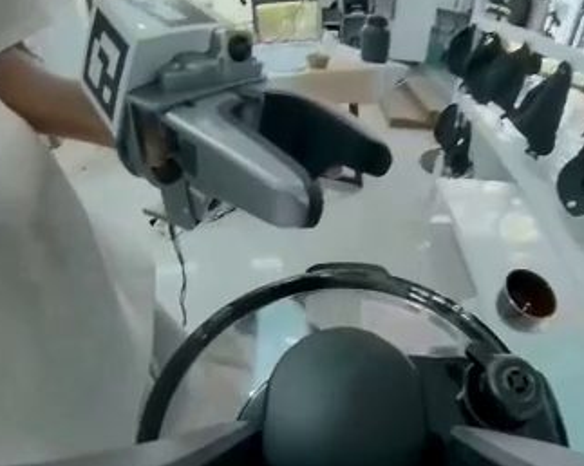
**Question:** Estimate how far from the lens pixel (268, 120) is. Report lengths in inches.
**Answer:** 7.6

**Question:** So how far is the dark bowl @ (527, 295) from pixel (246, 136) (inches)?
**Answer:** 43.1

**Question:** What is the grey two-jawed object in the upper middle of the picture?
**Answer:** A gripper

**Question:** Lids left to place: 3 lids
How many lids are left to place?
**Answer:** 3 lids

**Question:** Estimate the camera's range to the dark bowl @ (527, 295). Report lengths in inches.
**Answer:** 29.4

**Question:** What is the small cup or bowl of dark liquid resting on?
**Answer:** It is resting on the white counter.

**Question:** Depth reading at pixel (284, 448) (inches)?
**Answer:** 3.3

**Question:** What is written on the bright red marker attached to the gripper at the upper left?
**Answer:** The marker on the gripper is black and white, not bright red, and it shows a blocky pattern rather than writing.

